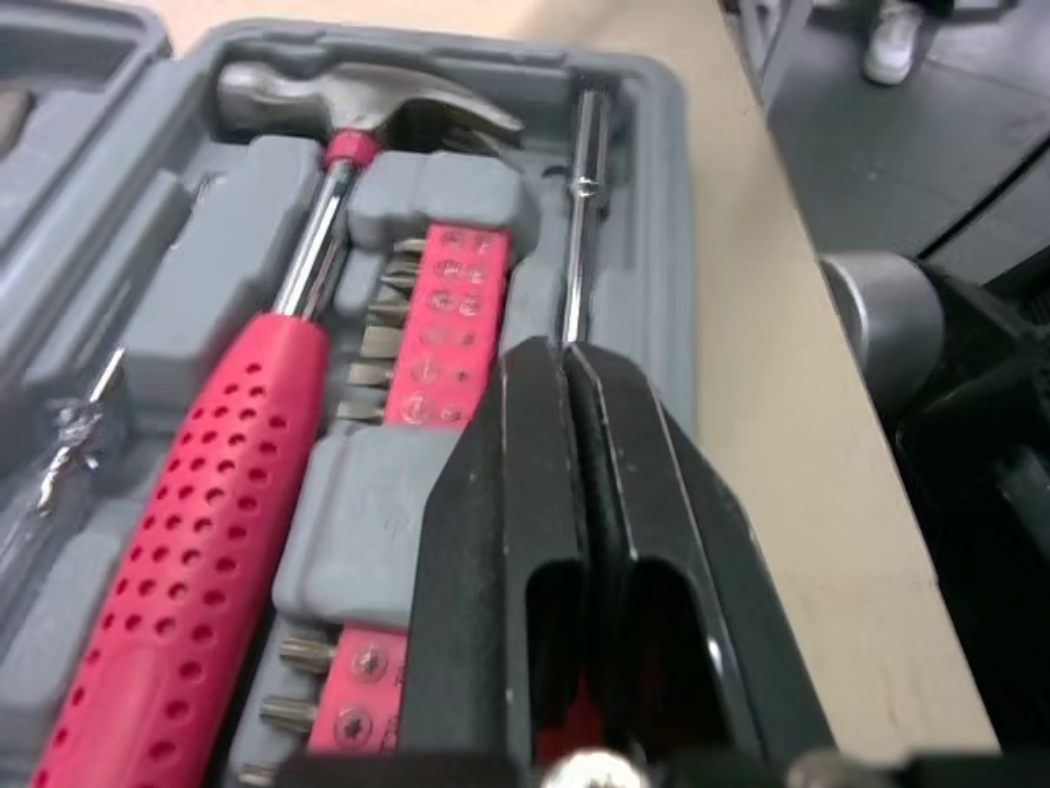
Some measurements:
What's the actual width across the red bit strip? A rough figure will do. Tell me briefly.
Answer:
Roughly 18 millimeters.
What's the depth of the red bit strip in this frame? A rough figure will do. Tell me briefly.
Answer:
Looks like 118 millimeters.
